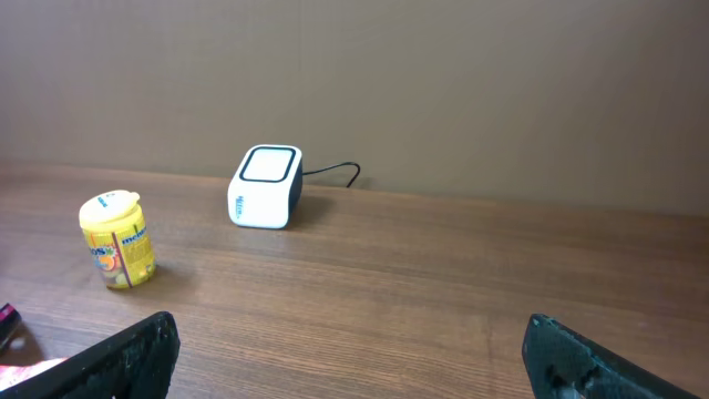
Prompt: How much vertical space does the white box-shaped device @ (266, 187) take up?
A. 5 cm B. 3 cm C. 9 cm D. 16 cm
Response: C

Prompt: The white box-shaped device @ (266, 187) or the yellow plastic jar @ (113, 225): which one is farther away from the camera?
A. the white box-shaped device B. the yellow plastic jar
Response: A

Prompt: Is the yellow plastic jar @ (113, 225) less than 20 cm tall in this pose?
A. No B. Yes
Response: B

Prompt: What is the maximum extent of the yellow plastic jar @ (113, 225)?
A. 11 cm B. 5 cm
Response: A

